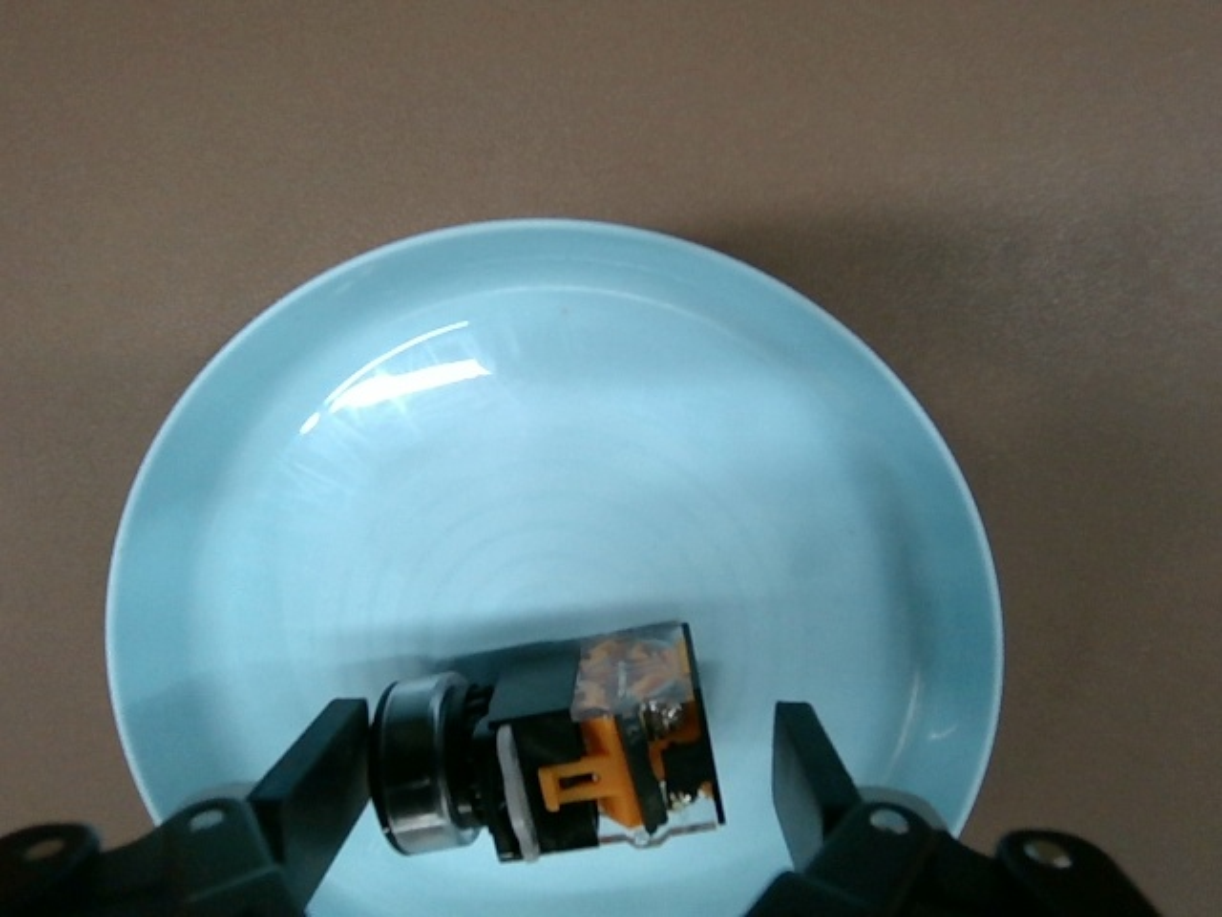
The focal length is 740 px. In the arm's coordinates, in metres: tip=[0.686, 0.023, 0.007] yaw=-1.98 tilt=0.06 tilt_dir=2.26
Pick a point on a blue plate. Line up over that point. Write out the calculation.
Blue plate: pixel (499, 434)
Spot straight below the gripper: (570, 746)
Gap right in the image ≈ -0.014 m
Gap up in the image ≈ 0.069 m
Image right, in the arm's axes = (cos(yaw), sin(yaw)) = (cos(-1.98), sin(-1.98)) = (-0.398, -0.917)
Image up, in the arm's axes = (-sin(yaw), cos(yaw)) = (0.917, -0.398)
Move = gap right · image right + gap up · image up = -0.014 · (-0.398, -0.917) + 0.069 · (0.917, -0.398) = (0.069, -0.015) m
New position = tip + move = (0.686, 0.023) + (0.069, -0.015) = (0.755, 0.008) m
Distance to move = √(0.069² + (-0.015)²) = 0.071 m
Already lined up (within 0.02 m)? 0.071 ≥ 0.02, so no
